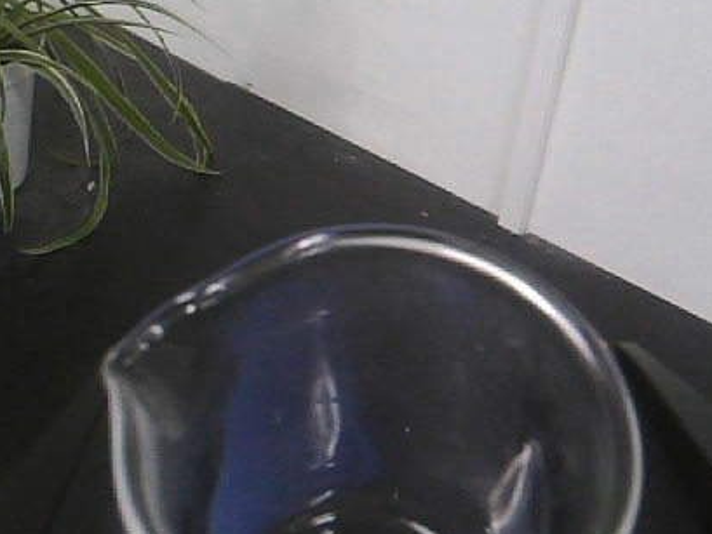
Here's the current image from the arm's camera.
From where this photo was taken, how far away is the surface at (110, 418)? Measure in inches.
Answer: Approximately 4 in
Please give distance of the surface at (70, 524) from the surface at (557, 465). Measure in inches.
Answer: Approximately 2 in
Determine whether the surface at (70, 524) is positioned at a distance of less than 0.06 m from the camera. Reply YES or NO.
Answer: NO
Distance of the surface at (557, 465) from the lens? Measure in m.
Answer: Approximately 0.11 m
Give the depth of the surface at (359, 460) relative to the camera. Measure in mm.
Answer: Approximately 127 mm
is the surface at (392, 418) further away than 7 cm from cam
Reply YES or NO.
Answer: YES
